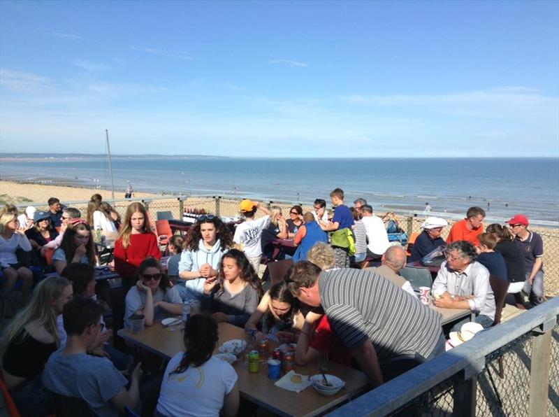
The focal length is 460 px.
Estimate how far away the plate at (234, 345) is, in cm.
335.7
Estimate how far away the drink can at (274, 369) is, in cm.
292.0
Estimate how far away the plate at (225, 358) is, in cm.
317.8
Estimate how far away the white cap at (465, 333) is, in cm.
369.1
